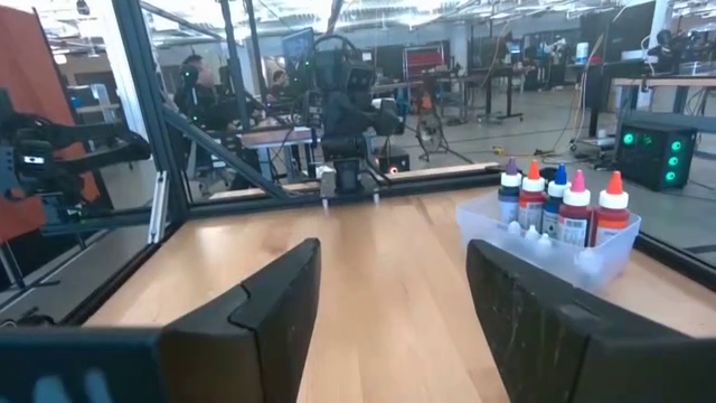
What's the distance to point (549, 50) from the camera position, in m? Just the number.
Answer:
4.499
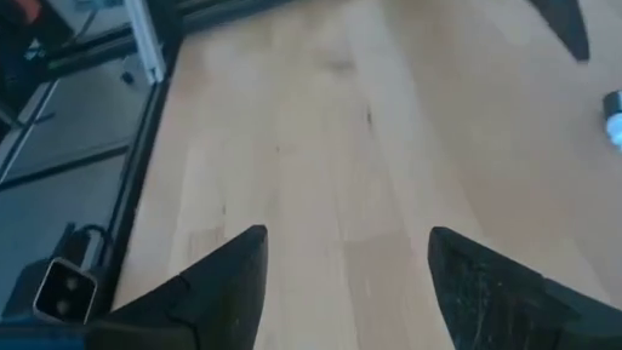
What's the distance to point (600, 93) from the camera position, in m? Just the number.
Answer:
0.299
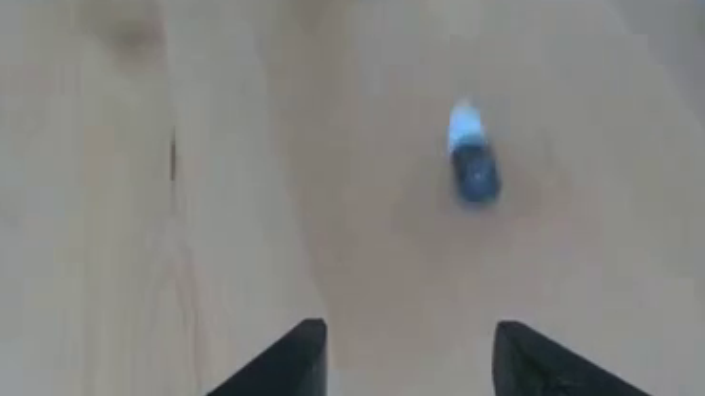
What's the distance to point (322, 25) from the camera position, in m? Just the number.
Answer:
0.334
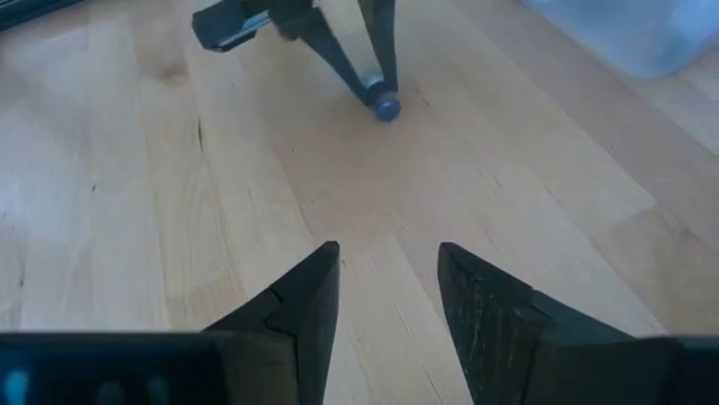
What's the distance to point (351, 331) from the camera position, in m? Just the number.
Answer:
0.193
